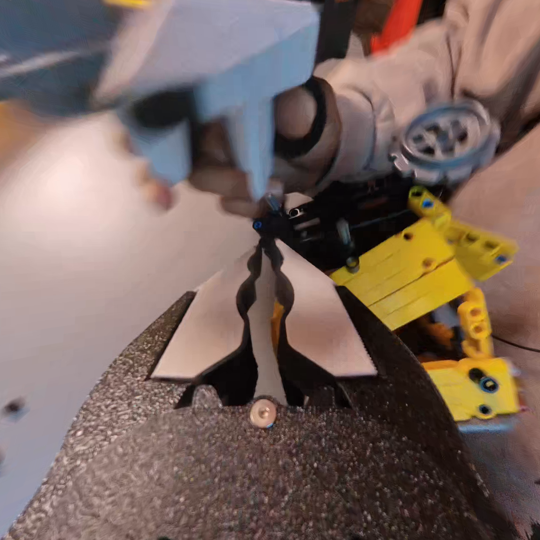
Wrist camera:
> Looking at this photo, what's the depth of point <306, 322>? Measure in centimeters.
8.1 cm.
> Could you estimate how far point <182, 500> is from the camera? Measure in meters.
0.040 m.
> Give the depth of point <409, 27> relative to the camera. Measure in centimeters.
163.2 cm.
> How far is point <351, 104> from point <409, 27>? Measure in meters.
2.361 m.
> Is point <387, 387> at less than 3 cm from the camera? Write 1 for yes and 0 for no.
0
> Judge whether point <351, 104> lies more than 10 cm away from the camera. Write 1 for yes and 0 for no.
1
